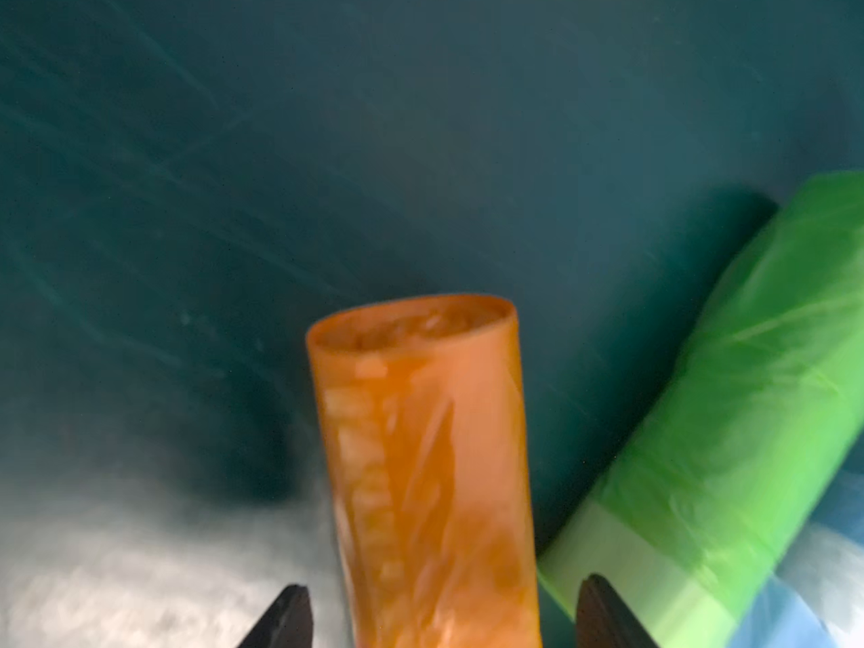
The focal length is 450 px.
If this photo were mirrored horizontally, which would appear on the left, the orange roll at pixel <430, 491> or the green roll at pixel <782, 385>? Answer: the green roll
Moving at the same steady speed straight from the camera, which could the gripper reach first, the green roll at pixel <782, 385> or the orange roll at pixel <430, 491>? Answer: the orange roll
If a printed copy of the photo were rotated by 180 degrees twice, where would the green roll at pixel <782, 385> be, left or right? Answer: right
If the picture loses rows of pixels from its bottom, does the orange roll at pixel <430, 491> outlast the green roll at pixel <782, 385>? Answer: no
